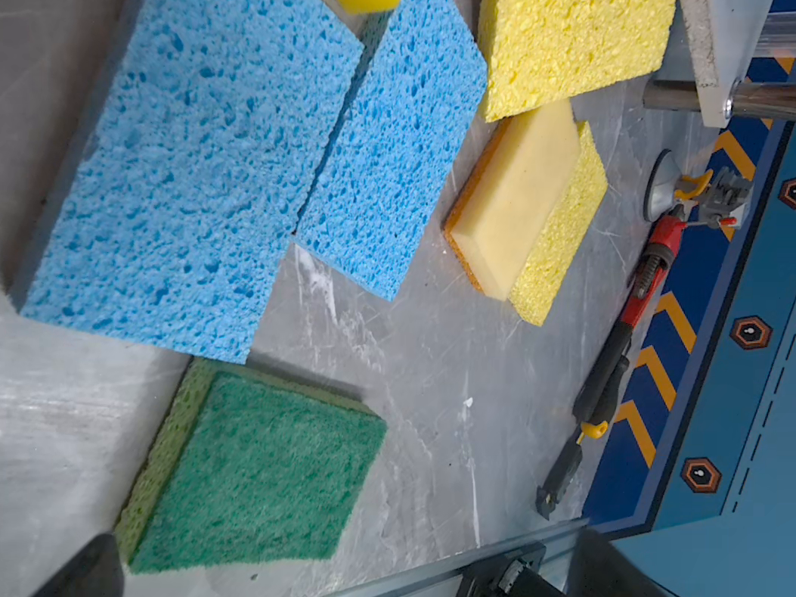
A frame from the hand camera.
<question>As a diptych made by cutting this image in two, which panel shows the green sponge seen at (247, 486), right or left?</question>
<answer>left</answer>
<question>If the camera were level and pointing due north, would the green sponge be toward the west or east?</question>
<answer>west</answer>
